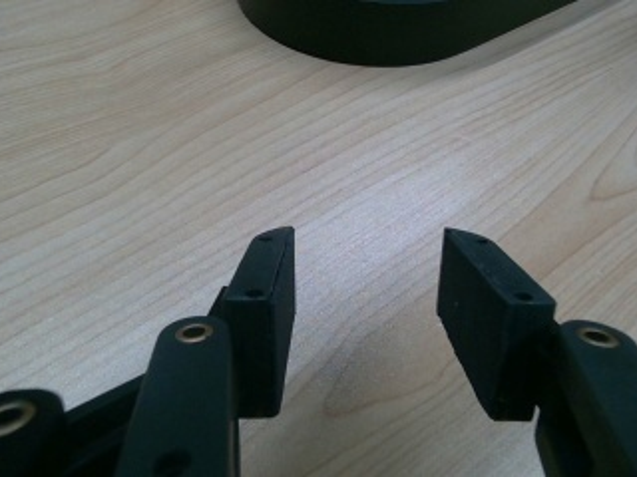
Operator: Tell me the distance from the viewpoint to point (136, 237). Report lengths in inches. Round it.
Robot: 6 inches
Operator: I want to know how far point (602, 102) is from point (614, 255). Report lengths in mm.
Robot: 85 millimetres
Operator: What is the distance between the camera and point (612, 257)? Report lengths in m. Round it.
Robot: 0.15 metres
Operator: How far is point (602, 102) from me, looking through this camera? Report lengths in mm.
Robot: 194 millimetres
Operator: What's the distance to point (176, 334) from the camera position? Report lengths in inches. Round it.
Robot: 3 inches
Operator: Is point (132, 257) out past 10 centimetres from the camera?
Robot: yes
